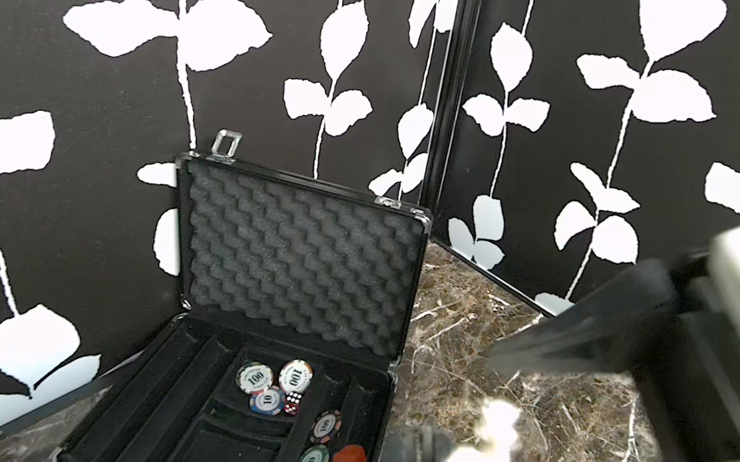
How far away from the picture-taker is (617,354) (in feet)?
0.638

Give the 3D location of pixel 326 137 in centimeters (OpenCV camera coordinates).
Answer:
(-6.4, -13.7, 69.6)

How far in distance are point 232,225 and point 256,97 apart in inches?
6.05

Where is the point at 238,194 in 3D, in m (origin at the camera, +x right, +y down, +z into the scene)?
(-0.151, -0.042, 0.545)

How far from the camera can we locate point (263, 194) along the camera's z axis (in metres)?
0.536

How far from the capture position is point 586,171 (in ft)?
2.322

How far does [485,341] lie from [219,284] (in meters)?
0.393

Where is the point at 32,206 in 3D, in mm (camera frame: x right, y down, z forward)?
(-321, -24, 470)

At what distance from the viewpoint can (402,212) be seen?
492 millimetres

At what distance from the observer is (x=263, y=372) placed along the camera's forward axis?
0.591m

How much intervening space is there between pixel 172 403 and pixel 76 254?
0.183 metres

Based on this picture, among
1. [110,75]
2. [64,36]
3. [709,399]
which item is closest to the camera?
[709,399]

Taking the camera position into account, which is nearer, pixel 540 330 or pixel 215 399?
pixel 540 330

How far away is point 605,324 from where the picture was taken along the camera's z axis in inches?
6.90

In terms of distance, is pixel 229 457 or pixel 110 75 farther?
pixel 229 457

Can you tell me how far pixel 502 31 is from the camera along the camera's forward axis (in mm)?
741

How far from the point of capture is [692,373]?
0.164m

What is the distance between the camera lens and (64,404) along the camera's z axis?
57.8 centimetres

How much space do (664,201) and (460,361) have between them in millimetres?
384

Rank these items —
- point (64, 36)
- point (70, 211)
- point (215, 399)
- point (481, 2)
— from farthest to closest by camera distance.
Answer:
point (481, 2) → point (215, 399) → point (70, 211) → point (64, 36)

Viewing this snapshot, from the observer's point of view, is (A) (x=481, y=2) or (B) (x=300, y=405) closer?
(B) (x=300, y=405)

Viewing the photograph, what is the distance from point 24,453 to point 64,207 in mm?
235

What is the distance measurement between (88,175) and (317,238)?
23.9cm
